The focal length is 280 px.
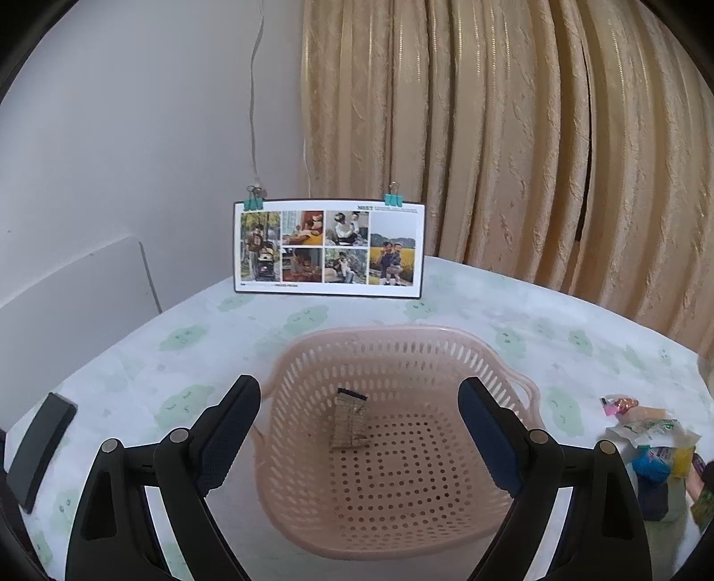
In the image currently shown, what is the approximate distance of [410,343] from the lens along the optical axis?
8.68 inches

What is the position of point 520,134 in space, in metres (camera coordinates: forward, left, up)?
(0.634, -0.513, 0.533)

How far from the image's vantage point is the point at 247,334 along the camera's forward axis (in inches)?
12.63

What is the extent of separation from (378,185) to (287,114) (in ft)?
1.630

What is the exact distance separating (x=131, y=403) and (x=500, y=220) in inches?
39.20

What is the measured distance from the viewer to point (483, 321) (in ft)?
1.183

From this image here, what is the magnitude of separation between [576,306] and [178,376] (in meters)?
0.580

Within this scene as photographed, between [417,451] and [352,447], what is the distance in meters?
0.051

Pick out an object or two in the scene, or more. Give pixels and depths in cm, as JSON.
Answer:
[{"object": "pink perforated basket", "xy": [401, 352], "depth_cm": 22.2}, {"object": "photo card", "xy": [328, 248], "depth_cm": 39.5}]

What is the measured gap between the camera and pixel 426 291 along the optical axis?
0.434m

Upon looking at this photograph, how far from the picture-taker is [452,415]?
0.212 metres

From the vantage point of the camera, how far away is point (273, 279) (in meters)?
0.406

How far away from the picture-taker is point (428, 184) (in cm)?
82.5

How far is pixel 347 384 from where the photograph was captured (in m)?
0.224

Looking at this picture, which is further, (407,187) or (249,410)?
(407,187)

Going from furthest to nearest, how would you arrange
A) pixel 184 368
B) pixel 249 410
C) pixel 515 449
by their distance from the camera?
pixel 184 368 → pixel 249 410 → pixel 515 449

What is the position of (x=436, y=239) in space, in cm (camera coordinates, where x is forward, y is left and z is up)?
(88.8, -26.5, 21.4)

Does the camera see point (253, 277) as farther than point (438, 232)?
No
